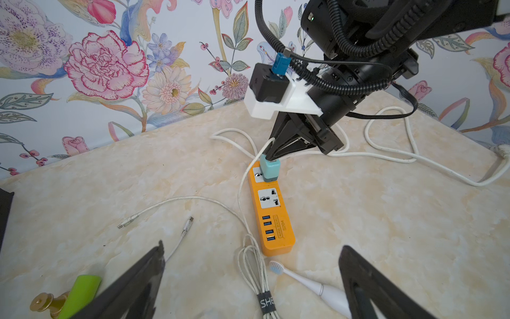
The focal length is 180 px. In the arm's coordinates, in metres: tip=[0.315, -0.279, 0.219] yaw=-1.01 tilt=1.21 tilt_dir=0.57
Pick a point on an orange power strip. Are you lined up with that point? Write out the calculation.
Orange power strip: at (271, 218)
Where the gripper would land if it went straight down: (257, 301)
Error right in the image ≈ 0.026 m
Error up in the image ≈ 0.097 m
Image right, in the arm's axes = (cos(yaw), sin(yaw)) = (cos(-1.01), sin(-1.01)) = (0.532, -0.847)
Image up, in the arm's axes = (-sin(yaw), cos(yaw)) = (0.847, 0.532)
Move = error right × image right + error up × image up = 0.026 × (0.532, -0.847) + 0.097 × (0.847, 0.532) = (0.096, 0.030) m
Target = tip + move = (0.315, -0.279) + (0.096, 0.030) = (0.411, -0.249) m
Distance to move = √(0.096² + 0.030²) = 0.101 m
Lined up (within 0.02 m)? 0.101 ≥ 0.02, so no
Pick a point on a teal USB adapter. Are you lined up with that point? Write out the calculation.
Teal USB adapter: at (270, 168)
Where the gripper would land if it went straight down: (257, 301)
Error right in the image ≈ 0.027 m
Error up in the image ≈ 0.165 m
Image right, in the arm's axes = (cos(yaw), sin(yaw)) = (cos(-1.01), sin(-1.01)) = (0.532, -0.847)
Image up, in the arm's axes = (-sin(yaw), cos(yaw)) = (0.847, 0.532)
Move = error right × image right + error up × image up = 0.027 × (0.532, -0.847) + 0.165 × (0.847, 0.532) = (0.154, 0.065) m
Target = tip + move = (0.315, -0.279) + (0.154, 0.065) = (0.469, -0.214) m
Distance to move = √(0.154² + 0.065²) = 0.167 m
Lined up (within 0.02 m)? 0.167 ≥ 0.02, so no
